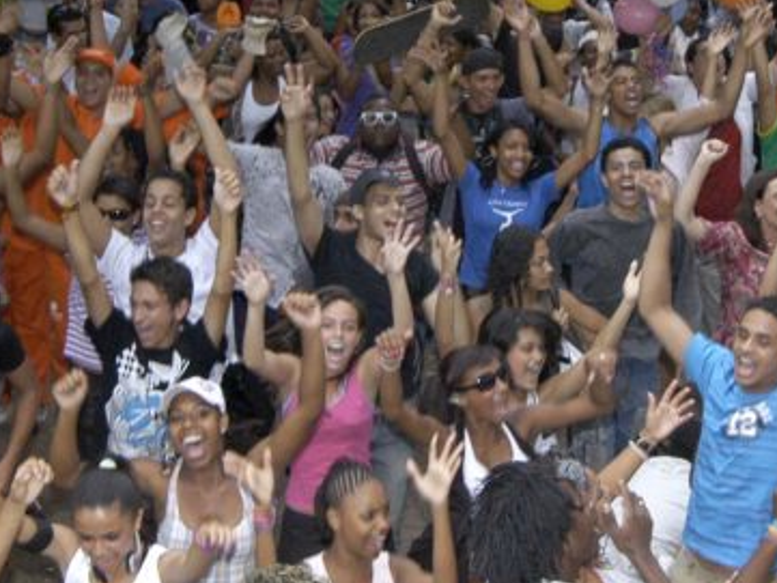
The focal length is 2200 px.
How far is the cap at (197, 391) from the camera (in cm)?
540.0
